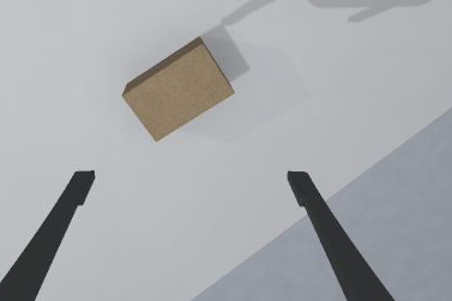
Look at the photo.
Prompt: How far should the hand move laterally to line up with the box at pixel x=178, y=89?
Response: 0.010 metres to the left, approximately.

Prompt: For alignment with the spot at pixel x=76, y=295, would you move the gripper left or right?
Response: Easy: left.

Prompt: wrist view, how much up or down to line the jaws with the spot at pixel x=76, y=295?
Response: Offset is 0.246 metres down.

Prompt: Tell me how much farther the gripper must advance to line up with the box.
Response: 0.136 metres in the pointing direction.

